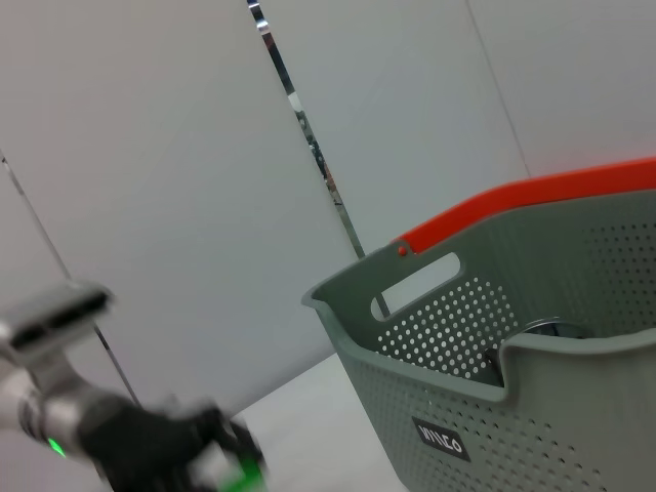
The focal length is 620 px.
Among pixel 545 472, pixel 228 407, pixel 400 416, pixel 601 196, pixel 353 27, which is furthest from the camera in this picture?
pixel 228 407

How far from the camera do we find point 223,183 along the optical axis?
922 mm

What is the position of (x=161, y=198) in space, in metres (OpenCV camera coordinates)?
(-0.248, -0.071, 0.892)

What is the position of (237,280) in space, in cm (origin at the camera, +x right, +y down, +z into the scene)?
(-14.6, 4.9, 93.5)

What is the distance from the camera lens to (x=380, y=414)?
50.2 centimetres

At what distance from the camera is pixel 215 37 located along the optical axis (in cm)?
90.8

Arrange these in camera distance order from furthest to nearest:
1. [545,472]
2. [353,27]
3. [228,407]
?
[228,407], [353,27], [545,472]

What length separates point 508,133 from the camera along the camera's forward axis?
2.074 feet

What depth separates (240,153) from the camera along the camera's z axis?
3.047ft

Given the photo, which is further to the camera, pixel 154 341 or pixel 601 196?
pixel 154 341

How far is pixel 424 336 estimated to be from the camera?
616mm

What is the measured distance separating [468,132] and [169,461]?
0.449m

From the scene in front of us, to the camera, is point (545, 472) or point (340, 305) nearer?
point (545, 472)

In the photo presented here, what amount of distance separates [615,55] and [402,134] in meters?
0.323

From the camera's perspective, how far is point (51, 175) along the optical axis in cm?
84.1

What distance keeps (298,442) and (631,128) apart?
19.37 inches

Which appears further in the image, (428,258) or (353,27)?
(353,27)

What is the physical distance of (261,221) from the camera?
945mm

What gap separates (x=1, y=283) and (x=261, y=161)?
1.282 ft

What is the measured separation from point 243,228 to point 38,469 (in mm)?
431

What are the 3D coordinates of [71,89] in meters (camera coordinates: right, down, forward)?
(-0.355, -0.213, 0.845)

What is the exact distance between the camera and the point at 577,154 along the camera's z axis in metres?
0.569

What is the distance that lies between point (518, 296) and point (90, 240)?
0.571 metres
